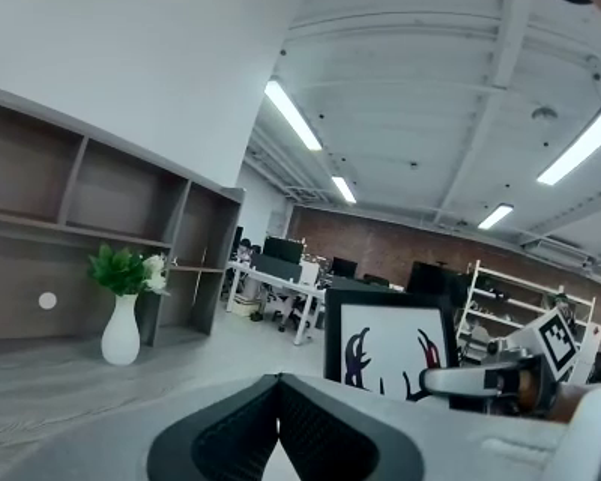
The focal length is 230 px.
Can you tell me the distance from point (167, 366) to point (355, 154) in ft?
11.900

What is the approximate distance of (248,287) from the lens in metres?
3.428

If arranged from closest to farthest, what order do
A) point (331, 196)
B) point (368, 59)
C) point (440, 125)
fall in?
point (368, 59)
point (440, 125)
point (331, 196)

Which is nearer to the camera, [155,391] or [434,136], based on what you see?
[155,391]

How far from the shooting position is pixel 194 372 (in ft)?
1.804

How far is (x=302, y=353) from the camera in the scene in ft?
8.244

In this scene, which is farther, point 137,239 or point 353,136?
point 353,136

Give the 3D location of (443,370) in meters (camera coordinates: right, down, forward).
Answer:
(0.142, 0.122, 0.182)

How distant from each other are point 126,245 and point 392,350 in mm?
735

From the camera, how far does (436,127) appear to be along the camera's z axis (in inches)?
90.13

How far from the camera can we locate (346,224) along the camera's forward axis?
17.581ft

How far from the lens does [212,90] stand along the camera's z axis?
2.543 ft

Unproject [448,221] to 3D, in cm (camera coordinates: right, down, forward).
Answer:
(328.2, -46.5, 463.4)

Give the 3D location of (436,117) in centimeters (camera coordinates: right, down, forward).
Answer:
(147.0, -133.9, 215.9)

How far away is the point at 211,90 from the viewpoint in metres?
0.769

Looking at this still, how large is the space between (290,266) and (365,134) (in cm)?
202.4

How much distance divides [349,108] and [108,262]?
9.103 feet

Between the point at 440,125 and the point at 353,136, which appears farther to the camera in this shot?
the point at 353,136

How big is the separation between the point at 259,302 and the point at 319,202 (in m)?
2.974

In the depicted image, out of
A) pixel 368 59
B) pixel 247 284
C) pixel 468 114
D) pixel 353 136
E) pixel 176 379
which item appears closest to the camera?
pixel 176 379

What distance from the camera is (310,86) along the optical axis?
1944mm

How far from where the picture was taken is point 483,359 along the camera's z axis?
123.78 inches

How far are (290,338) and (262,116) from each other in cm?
308.9
